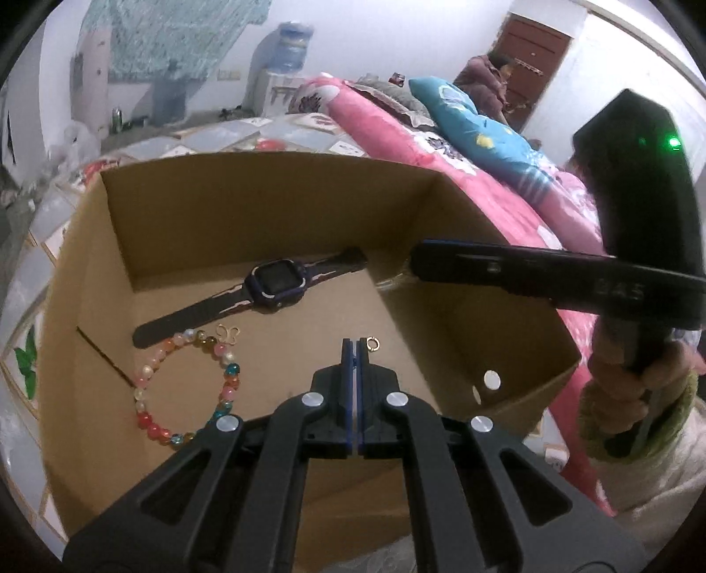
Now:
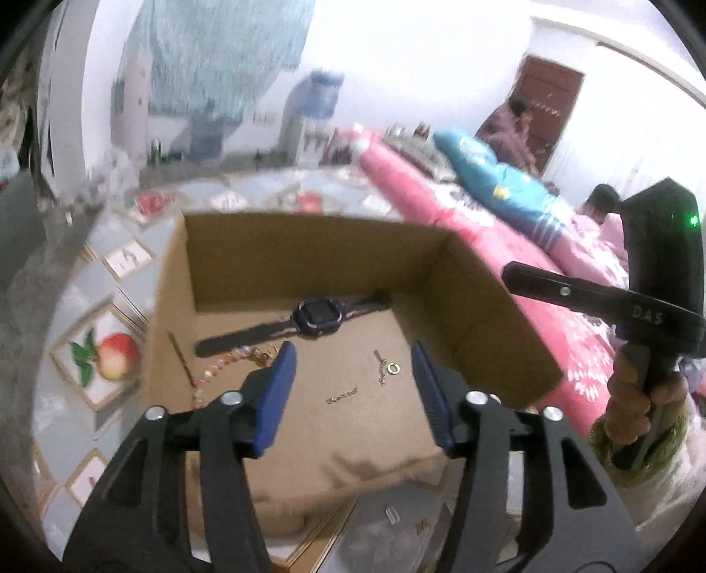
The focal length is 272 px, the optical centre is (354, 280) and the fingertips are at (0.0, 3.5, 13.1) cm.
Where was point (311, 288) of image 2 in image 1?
[271, 249]
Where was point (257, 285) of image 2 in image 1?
[201, 249]
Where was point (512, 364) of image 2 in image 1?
[517, 336]
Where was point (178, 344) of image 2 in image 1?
[88, 336]
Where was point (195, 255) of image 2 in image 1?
[123, 219]
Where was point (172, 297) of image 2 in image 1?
[87, 276]
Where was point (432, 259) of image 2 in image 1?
[414, 208]
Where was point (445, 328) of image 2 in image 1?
[432, 292]
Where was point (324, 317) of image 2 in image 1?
[285, 283]
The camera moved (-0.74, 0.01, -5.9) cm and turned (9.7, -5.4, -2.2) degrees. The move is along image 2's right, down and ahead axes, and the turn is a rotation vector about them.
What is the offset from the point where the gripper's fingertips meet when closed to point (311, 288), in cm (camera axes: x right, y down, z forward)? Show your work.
In image 1: (271, 249)
Lens distortion: too large to triangulate
Estimated depth: about 30.7 cm
Right of the camera = (x - centre x) * depth / focal length = (311 - 354) * 30.7 / 272 = -4.9 cm
Down from the camera = (y - centre y) * depth / focal length = (288 - 280) * 30.7 / 272 = 0.9 cm
From the fingertips = (right, down, depth) - fingertips = (-4.9, 0.9, 30.7) - (0.0, 3.5, 13.1) = (-4.9, -2.6, 17.6) cm
Between the fingers? no
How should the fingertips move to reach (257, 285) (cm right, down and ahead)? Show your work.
In image 1: (201, 249)
Lens distortion: too large to triangulate
Estimated depth: about 27.6 cm
Right of the camera: about -10.3 cm
Down from the camera: about 0.5 cm
From the fingertips = (right, down, depth) - fingertips = (-10.3, 0.5, 27.6) - (0.0, 3.5, 13.1) = (-10.3, -3.0, 14.5) cm
Between the fingers? no
